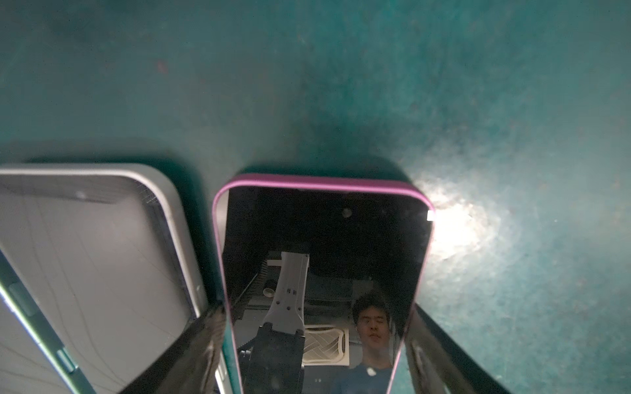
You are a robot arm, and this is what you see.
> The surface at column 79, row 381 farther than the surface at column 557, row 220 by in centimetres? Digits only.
4.1
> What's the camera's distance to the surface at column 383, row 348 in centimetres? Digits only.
9.0
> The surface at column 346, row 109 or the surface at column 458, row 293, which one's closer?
surface at column 346, row 109
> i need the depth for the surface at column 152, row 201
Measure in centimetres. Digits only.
7.4
